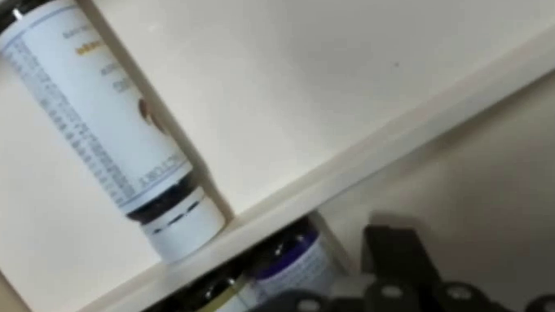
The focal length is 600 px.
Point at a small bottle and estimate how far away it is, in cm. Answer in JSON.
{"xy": [51, 46], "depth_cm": 15.5}
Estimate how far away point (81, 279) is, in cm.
19.3
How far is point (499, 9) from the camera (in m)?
0.173
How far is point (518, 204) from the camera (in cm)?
18.6
